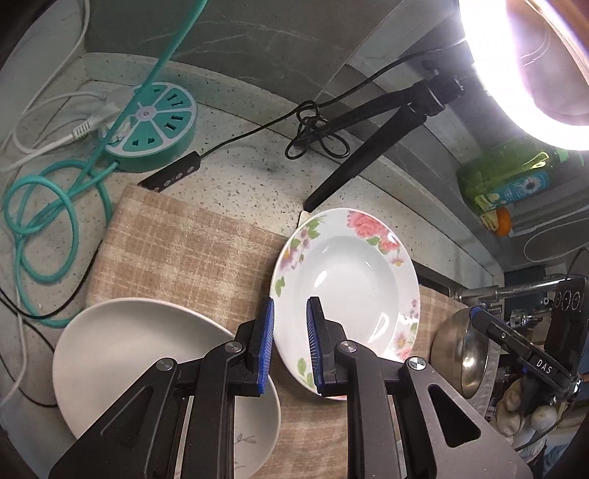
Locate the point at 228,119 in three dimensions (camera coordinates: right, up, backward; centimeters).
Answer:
(-7.8, 15.8, -24.7)

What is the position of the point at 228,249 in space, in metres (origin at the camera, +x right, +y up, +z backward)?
(-0.052, -0.004, -0.182)

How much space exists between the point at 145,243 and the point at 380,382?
0.18 m

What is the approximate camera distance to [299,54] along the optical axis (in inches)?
6.74

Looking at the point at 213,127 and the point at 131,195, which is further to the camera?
the point at 213,127

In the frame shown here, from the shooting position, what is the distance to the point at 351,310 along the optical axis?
0.22 m

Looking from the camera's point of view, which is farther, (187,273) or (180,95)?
(180,95)

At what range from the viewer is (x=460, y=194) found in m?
0.32

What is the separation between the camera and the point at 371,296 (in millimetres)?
234

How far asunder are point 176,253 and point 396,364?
16.3cm

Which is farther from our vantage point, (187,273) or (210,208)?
(210,208)

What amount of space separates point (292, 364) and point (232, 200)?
16.7 centimetres

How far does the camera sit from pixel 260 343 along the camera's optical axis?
0.262 ft

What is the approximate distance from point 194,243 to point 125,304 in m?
0.07

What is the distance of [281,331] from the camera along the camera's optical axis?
0.509ft

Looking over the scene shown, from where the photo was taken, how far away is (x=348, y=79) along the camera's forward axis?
0.24 metres

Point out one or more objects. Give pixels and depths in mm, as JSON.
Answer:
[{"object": "flowered plate", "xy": [345, 291], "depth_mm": 223}, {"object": "tripod", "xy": [371, 147], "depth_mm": 181}, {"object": "plain white plate", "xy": [123, 350], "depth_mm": 123}, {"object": "checked cloth", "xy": [176, 239], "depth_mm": 164}]

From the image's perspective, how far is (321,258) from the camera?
208mm
